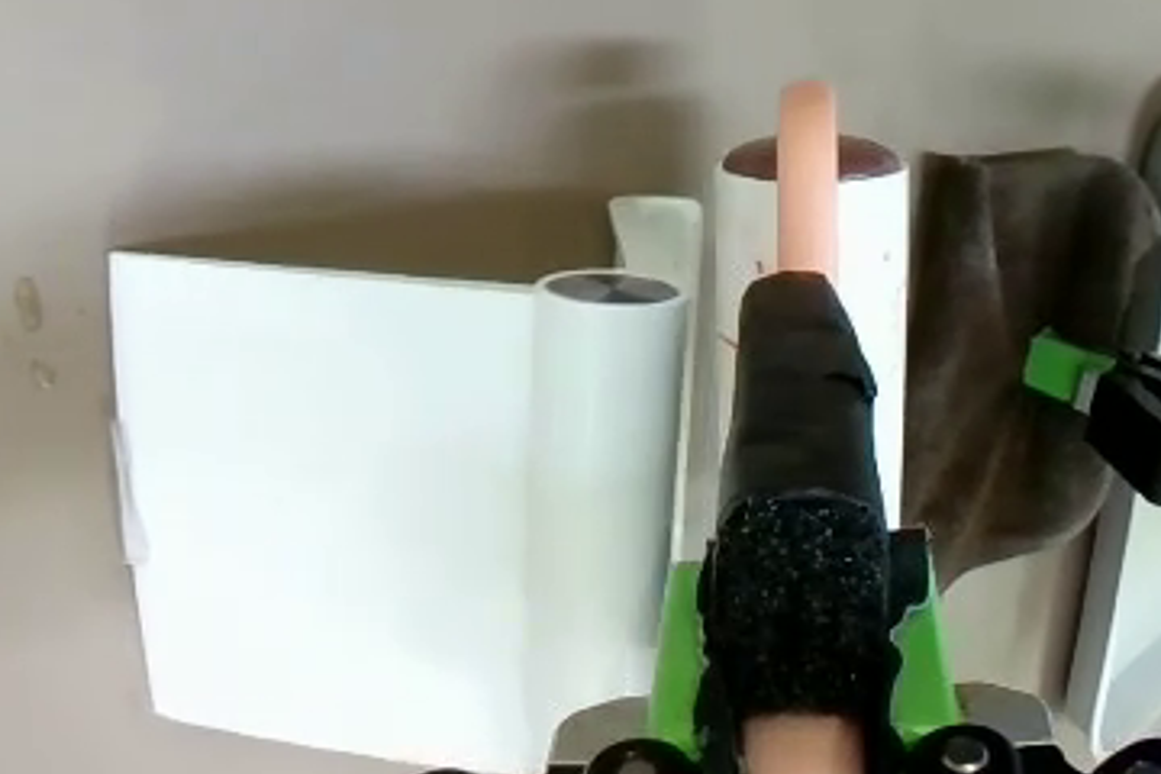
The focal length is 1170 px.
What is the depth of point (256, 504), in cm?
21.1
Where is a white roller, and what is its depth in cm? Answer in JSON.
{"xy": [607, 330], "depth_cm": 18.5}
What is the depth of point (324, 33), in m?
0.23
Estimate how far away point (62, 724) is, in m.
0.21
